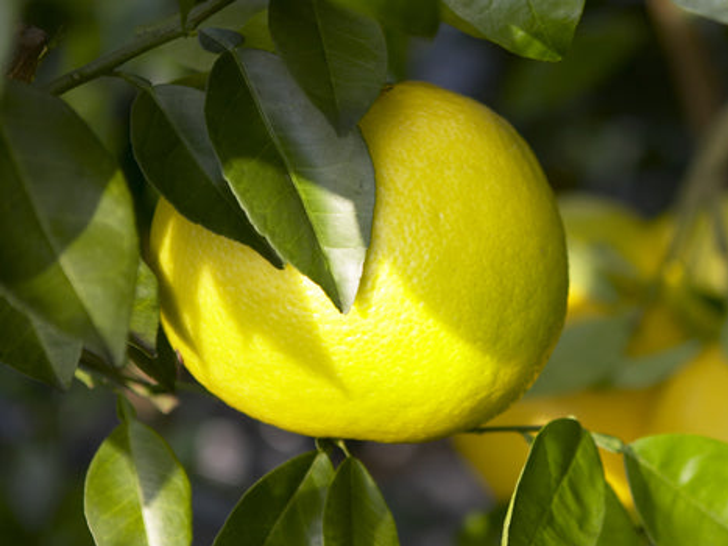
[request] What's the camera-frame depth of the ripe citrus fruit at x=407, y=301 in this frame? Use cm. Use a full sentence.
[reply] From the viewpoint of this photo, the ripe citrus fruit at x=407, y=301 is 36.2 centimetres away.
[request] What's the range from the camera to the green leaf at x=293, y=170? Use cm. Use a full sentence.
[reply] From the lens, the green leaf at x=293, y=170 is about 34.3 centimetres away.
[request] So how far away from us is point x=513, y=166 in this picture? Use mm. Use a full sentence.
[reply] From the viewpoint of this photo, point x=513, y=166 is 379 millimetres away.
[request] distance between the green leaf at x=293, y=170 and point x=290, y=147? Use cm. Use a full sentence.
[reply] The distance from the green leaf at x=293, y=170 to point x=290, y=147 is 0.6 centimetres.
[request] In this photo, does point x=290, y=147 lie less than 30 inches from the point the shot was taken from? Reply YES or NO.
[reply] YES
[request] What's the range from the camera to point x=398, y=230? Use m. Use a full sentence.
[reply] Point x=398, y=230 sits 0.357 metres from the camera.
